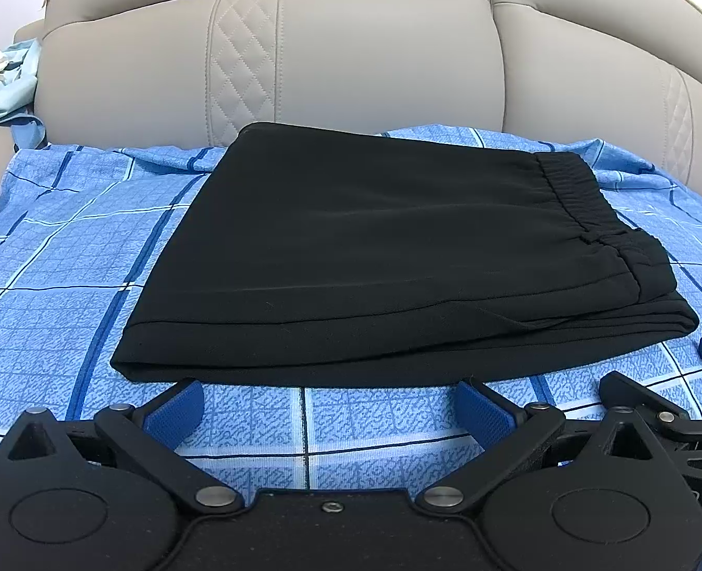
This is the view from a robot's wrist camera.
What's the distance to the surface at <286, 353> from the camera position? A rough figure will do.
151 millimetres
Please give distance of the black pants located at <386, 254> from the surface at <354, 309>. A rough figure will do.
48 millimetres
Let me check the distance from the surface at <96, 145> to the blue checked sheet located at <49, 275>. A rough figure will do.
292 millimetres
what is distance between the surface at <666, 296> and the surface at <163, 318>
A rough figure will do.
278 millimetres
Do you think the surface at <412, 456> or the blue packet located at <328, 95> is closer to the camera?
I can't answer that: there isn't a blue packet in the photo.
